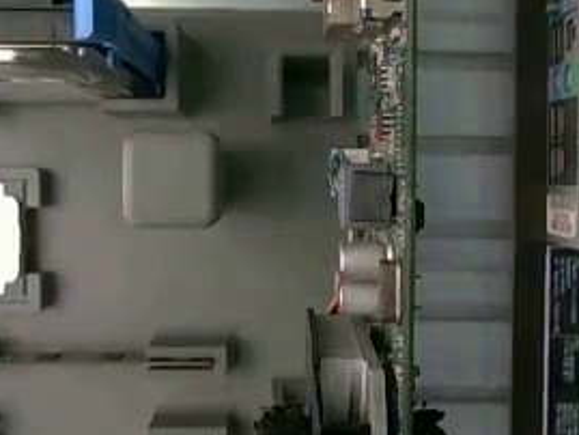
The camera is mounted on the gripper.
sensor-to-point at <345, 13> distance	6.1in
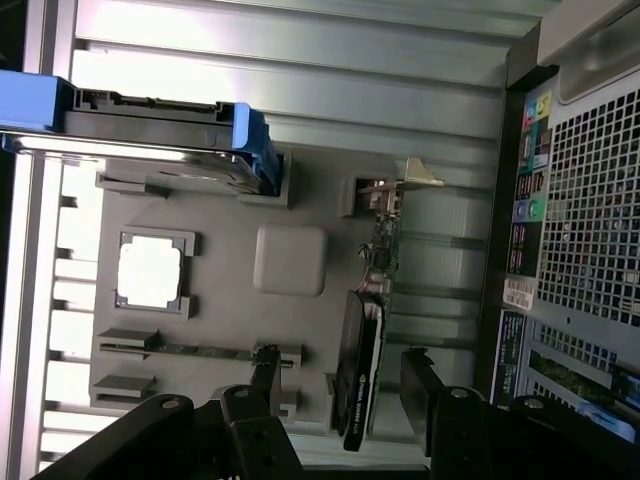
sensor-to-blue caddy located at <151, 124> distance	5.8in
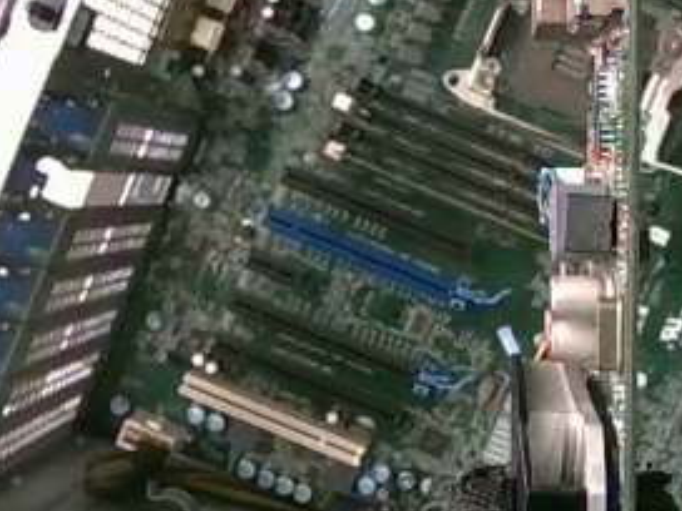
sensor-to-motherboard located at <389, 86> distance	17.3in
